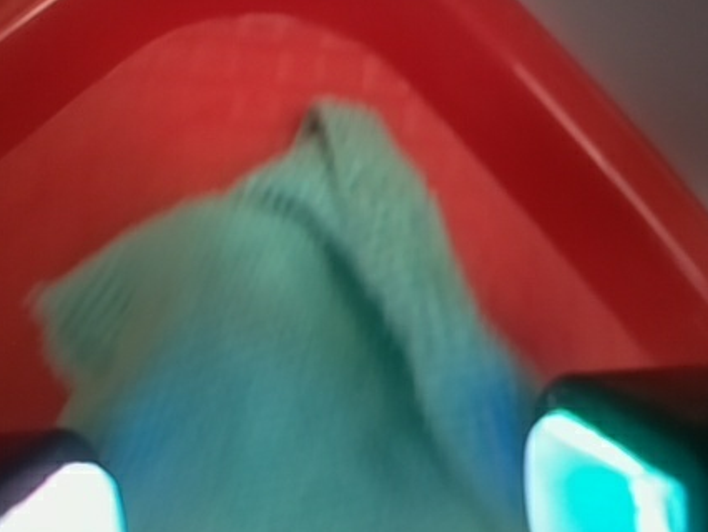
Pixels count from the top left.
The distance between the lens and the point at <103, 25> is nine centimetres.
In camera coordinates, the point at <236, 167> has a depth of nine centimetres.
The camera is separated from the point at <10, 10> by eight centimetres.
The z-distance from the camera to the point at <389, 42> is ten centimetres.
